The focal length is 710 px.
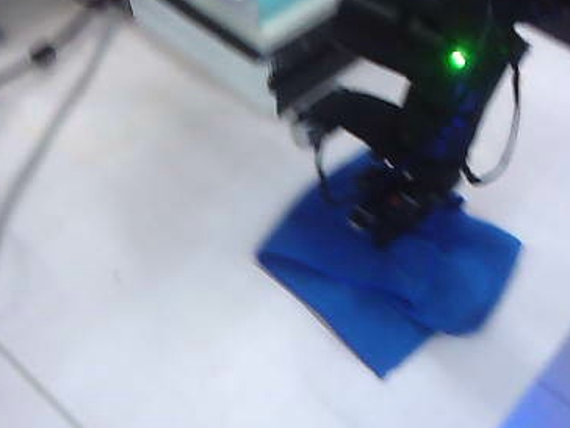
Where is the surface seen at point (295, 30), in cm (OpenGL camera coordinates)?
(1.0, 17.6, -68.8)

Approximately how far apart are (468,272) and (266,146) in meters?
0.22

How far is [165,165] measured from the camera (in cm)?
64.2

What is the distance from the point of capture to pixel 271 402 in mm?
509

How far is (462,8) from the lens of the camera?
0.41m

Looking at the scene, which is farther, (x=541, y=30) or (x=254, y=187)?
(x=541, y=30)

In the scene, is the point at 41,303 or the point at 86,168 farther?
the point at 86,168

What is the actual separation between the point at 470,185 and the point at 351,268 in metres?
0.16

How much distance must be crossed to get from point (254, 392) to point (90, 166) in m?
0.26

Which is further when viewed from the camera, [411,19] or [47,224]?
[47,224]

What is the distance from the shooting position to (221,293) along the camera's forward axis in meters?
0.56

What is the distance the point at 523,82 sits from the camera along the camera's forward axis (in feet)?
2.47

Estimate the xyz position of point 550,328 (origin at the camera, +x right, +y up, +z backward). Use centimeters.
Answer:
(21.0, -9.1, -56.6)

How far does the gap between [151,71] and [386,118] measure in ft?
0.98

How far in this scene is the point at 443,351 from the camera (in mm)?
546

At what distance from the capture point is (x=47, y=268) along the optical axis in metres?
0.56

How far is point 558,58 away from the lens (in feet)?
2.56

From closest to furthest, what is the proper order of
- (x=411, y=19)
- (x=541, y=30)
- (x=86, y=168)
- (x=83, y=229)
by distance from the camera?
1. (x=411, y=19)
2. (x=83, y=229)
3. (x=86, y=168)
4. (x=541, y=30)

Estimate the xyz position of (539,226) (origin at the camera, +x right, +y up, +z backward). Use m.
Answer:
(0.224, -0.011, -0.632)

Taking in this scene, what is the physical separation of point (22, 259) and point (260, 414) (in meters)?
0.23

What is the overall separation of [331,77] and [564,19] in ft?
0.91

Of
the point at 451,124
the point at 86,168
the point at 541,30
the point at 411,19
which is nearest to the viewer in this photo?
the point at 411,19

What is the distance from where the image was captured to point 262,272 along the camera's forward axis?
579mm
